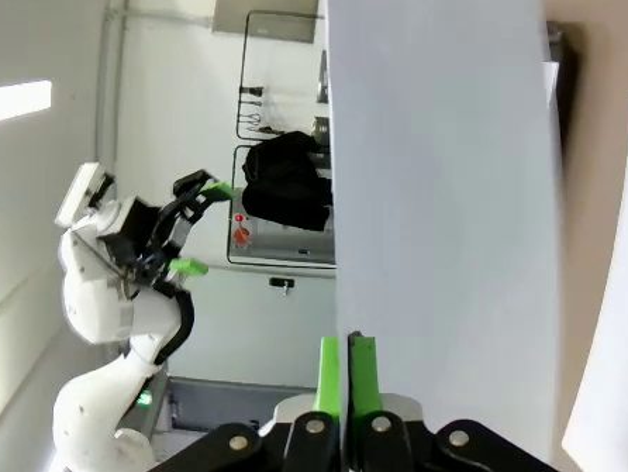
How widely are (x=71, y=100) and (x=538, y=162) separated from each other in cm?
380.1

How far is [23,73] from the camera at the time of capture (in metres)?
2.588

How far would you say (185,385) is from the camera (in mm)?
4928

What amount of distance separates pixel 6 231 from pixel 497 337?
3.030 meters

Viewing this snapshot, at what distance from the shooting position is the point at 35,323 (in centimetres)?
294.0

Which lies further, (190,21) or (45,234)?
(190,21)

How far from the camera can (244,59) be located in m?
4.180

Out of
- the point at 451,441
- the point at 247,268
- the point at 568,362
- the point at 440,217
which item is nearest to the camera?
the point at 451,441

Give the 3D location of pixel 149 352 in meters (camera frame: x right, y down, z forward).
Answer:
(-0.260, 0.185, 0.761)

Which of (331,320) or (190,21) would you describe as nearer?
(190,21)

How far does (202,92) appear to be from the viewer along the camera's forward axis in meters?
4.273

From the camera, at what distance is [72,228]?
54.1cm

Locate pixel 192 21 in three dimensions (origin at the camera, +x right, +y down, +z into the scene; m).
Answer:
(-1.095, -1.868, 4.106)

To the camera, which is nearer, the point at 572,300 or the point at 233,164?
the point at 572,300

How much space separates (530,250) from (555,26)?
0.304 meters

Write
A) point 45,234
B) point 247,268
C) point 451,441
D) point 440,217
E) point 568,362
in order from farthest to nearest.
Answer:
point 247,268, point 45,234, point 568,362, point 440,217, point 451,441

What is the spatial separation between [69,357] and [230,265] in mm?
1795

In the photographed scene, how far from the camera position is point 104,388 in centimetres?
75.5

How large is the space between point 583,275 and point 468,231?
10.13 inches

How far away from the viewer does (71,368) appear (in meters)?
3.501

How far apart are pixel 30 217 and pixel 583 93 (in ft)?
10.598

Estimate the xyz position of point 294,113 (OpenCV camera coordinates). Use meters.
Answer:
(-0.172, -1.061, 4.319)

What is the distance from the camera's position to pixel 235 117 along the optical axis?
4.337m
